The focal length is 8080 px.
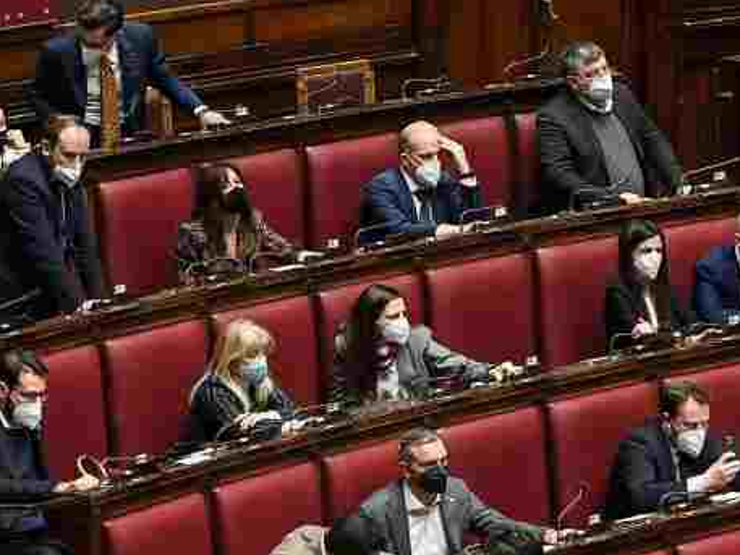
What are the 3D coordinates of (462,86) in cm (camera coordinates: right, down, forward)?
(23, -47, 2000)

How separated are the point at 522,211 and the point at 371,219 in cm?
98

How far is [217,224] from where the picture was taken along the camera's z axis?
16792 millimetres

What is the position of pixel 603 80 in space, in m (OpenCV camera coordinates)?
(0.51, -0.43, 17.79)

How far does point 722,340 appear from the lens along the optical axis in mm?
16304

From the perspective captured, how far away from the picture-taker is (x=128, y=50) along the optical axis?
693 inches

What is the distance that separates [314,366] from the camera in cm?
1632

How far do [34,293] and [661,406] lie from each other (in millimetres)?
1287

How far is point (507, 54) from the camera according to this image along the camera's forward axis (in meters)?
20.2

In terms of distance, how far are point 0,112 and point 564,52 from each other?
1.56 metres

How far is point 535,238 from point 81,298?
115cm

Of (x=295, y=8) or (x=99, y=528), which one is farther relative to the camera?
(x=295, y=8)

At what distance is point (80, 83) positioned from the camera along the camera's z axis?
17560 millimetres

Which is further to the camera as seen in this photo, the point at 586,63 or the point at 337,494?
the point at 586,63

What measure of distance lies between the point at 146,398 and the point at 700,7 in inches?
199

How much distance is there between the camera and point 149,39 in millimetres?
17649

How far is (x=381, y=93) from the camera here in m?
19.7

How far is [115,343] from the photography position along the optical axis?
15650 millimetres

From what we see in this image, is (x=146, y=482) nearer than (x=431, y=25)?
Yes

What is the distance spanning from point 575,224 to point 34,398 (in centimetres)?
260

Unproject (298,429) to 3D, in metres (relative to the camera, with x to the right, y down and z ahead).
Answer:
(-0.13, 0.29, 15.17)
